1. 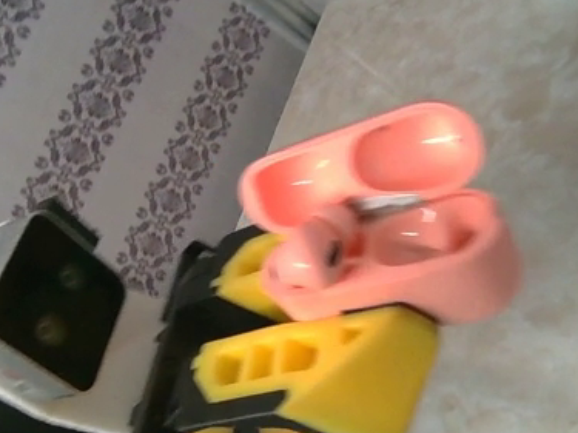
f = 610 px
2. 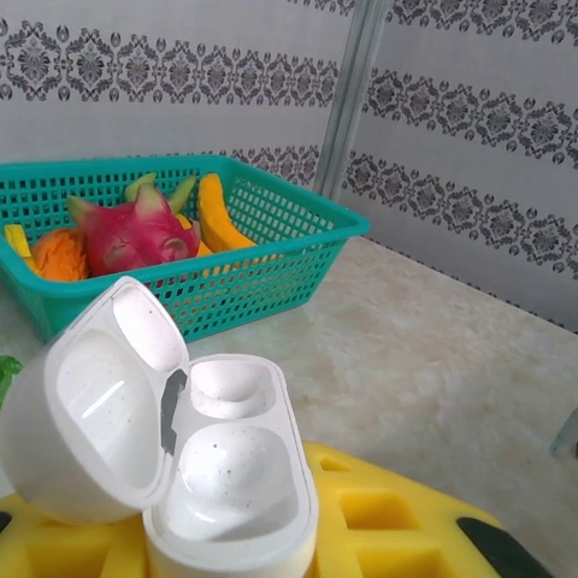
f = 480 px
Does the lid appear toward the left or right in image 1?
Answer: Right
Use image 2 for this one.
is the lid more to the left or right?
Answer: Left
